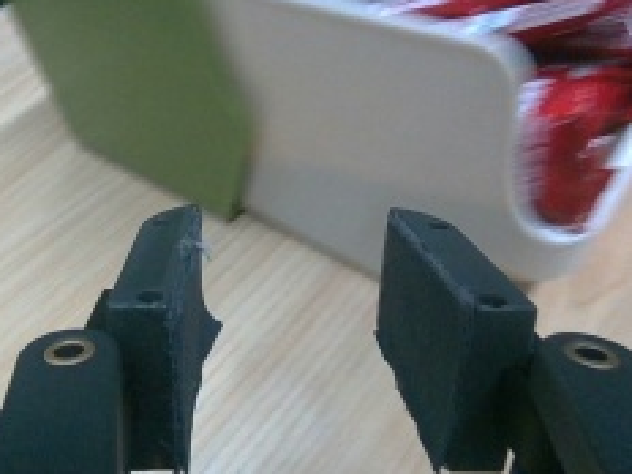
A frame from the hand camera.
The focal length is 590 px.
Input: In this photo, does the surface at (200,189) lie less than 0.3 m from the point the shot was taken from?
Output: yes
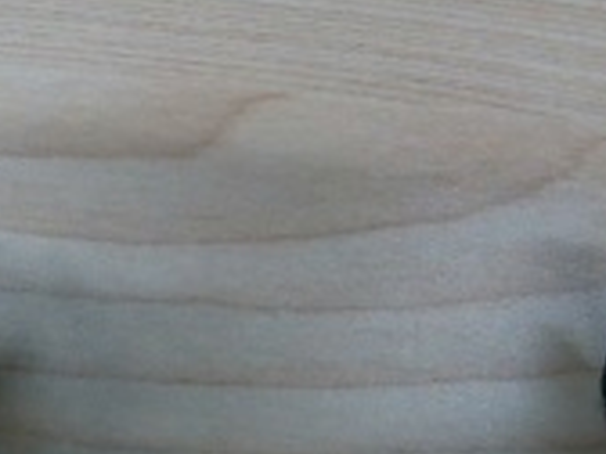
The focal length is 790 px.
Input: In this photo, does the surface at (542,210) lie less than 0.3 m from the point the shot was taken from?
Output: yes
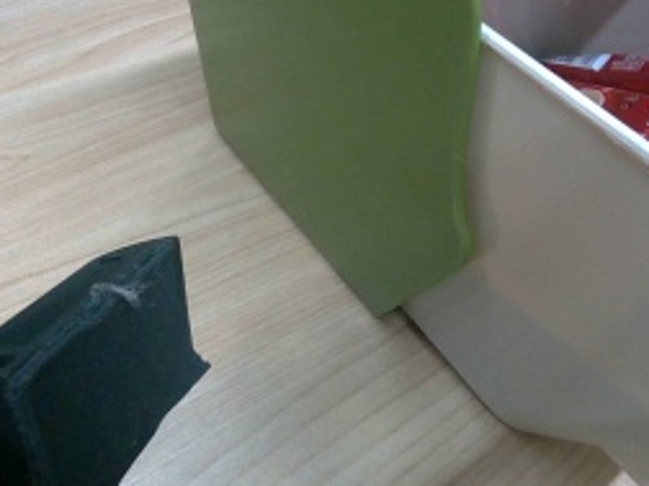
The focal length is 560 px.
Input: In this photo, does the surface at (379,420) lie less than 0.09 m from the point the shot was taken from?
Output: no
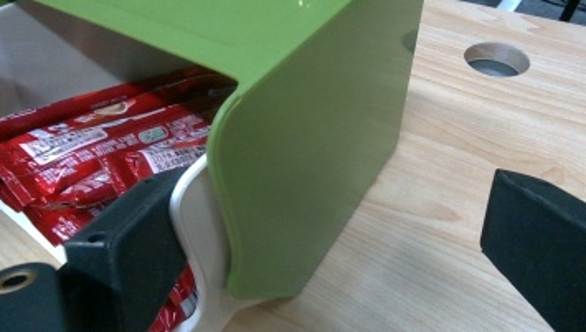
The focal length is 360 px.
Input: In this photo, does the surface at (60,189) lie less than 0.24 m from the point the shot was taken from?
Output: yes
